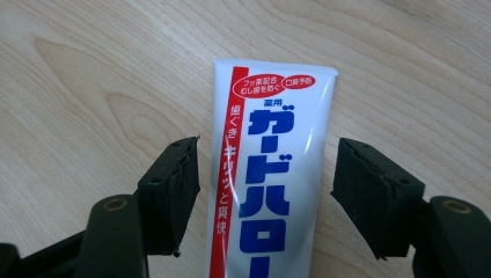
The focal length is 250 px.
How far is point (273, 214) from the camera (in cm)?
10.0
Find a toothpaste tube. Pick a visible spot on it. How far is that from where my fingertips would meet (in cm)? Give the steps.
Where the fingertips would meet: at (265, 153), depth ~ 11.2 cm
Toothpaste tube: at (273, 95), depth ~ 11.5 cm
Forward = object depth - fingertip depth = 11.5 - 11.2 = 0.3 cm
Right of the fingertips ~ 0.4 cm
Down from the fingertips ~ -2.6 cm
Total distance = sqrt(forward**2 + right**2 + down**2) = sqrt(0.3**2 + 0.4**2 + (-2.6)**2) = 2.6 cm
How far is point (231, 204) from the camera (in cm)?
10.2
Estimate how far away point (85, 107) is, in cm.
13.9
